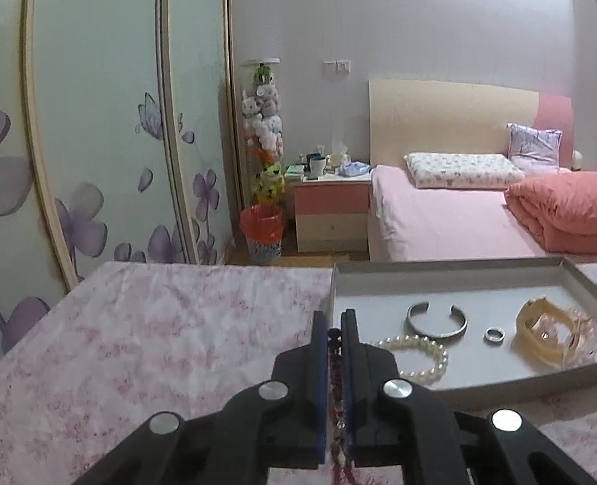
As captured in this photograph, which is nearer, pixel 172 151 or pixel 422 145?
pixel 172 151

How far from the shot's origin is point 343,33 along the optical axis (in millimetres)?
1887

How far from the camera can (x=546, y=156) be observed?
1789mm

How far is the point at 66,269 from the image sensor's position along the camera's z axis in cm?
78.7

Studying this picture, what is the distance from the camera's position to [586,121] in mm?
1793

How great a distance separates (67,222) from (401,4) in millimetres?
2111

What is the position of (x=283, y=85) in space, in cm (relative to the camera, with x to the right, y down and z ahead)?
(-11.3, -98.5, 206.3)

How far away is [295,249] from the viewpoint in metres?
2.161

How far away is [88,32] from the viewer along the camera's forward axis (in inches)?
31.86

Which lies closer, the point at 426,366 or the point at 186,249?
the point at 426,366

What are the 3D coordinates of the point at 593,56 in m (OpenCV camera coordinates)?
(2.083, -1.354, 1.593)

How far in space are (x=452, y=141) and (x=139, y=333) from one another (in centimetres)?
210.8

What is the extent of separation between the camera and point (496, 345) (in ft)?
0.988

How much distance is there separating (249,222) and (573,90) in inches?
94.31

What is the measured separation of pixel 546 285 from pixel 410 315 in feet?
0.687

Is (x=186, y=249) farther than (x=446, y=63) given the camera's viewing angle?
No

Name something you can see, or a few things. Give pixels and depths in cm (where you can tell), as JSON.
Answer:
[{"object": "pink floral table", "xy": [135, 349], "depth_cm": 34.2}, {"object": "dark red beaded necklace", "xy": [335, 435]}]

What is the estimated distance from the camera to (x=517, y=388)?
0.223 meters
